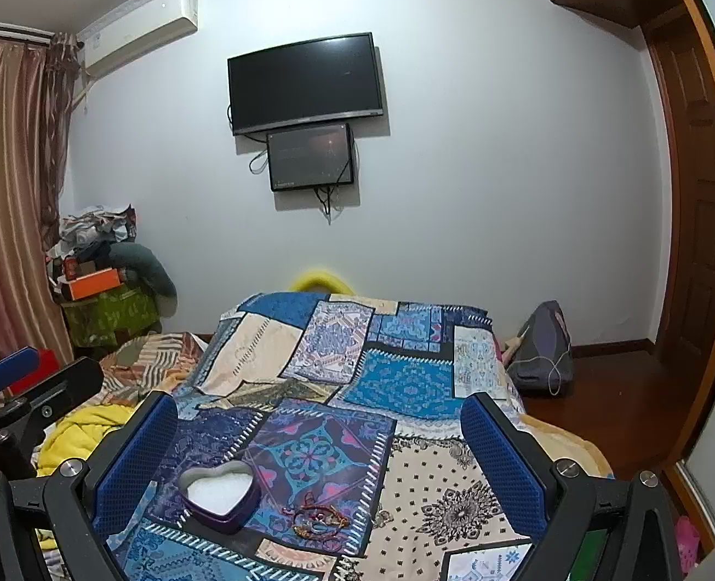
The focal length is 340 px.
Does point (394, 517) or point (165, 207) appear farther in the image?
point (165, 207)

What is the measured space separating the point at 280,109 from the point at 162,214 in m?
0.912

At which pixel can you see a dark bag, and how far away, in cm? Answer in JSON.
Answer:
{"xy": [543, 350], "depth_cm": 139.4}

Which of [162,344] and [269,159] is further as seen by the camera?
[269,159]

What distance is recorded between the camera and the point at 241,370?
753mm

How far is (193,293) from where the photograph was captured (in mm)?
1797

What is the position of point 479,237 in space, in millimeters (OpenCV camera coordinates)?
(601, -257, 1569)

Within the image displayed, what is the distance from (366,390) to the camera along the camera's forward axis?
686 millimetres

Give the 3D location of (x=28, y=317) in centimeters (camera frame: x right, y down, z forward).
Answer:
(-179.6, 13.2, 119.2)

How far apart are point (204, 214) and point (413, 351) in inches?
54.48

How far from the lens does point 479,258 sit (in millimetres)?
1596

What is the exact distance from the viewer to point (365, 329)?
90.5cm

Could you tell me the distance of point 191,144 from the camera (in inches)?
61.38

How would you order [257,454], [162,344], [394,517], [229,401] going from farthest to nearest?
[162,344], [229,401], [257,454], [394,517]

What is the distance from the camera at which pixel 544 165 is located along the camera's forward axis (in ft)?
4.668

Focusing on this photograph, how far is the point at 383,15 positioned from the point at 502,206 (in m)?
1.133

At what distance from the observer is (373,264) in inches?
65.47

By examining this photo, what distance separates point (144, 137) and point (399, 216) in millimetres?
1542
